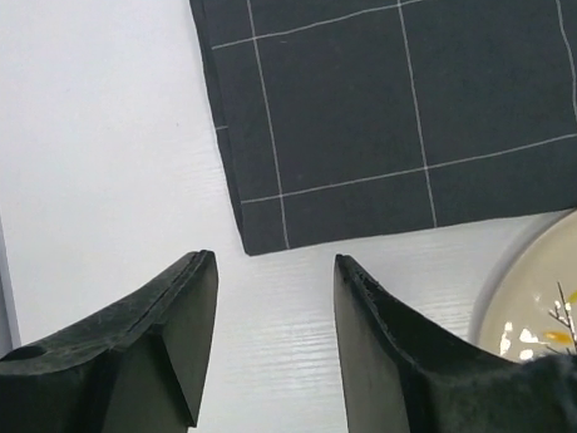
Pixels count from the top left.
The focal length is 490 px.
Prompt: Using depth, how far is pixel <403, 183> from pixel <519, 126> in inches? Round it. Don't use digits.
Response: Three inches.

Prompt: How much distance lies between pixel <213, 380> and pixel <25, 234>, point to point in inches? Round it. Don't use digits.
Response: Six inches.

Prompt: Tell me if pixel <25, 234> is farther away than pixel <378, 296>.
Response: Yes.

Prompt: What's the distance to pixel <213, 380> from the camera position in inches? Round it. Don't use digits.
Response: Twelve inches.

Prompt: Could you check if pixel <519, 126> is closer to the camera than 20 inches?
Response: Yes.

